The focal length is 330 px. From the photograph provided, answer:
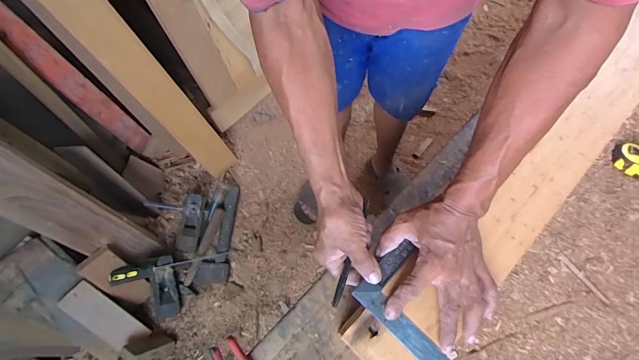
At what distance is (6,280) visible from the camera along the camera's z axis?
765mm

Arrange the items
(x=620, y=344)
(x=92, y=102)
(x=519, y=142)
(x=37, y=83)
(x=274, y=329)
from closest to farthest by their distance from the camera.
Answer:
(x=519, y=142), (x=274, y=329), (x=620, y=344), (x=37, y=83), (x=92, y=102)

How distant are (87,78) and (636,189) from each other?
1.401 meters

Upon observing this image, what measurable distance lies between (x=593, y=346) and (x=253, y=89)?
114.7cm

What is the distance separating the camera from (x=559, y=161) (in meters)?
0.483

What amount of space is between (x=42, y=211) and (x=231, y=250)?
19.28 inches

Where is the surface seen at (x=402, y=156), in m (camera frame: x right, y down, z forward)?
(0.310, -0.089, 1.247)

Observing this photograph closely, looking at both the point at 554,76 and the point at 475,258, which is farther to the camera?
the point at 475,258

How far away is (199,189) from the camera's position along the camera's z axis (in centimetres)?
118.2

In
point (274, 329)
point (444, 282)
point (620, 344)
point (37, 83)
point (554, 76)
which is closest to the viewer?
point (554, 76)

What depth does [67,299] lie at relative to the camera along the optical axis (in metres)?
0.808

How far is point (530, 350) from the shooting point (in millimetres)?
659

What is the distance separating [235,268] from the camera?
41.14 inches

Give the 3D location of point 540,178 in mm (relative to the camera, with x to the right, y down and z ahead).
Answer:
(313, -2, 471)

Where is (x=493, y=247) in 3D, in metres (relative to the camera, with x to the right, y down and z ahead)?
(0.231, 0.089, 0.441)

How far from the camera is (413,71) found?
26.40 inches

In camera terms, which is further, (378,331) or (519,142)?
(378,331)

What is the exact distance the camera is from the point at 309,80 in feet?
1.240

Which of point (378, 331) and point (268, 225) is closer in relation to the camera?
point (378, 331)

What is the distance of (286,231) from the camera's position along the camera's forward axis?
1115mm

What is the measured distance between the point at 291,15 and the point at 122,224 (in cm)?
83.5

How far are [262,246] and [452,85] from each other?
98.1cm

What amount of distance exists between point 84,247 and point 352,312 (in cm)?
75.2
